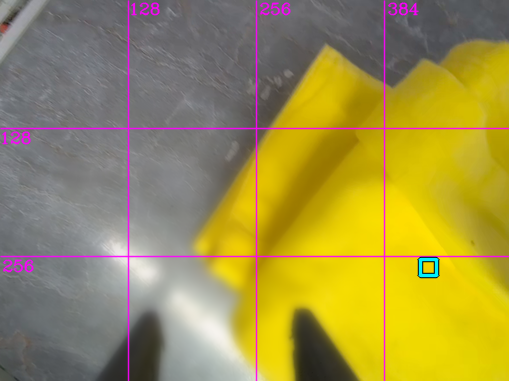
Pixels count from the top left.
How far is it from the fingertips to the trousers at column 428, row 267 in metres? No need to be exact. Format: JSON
{"estimate_m": 0.13}
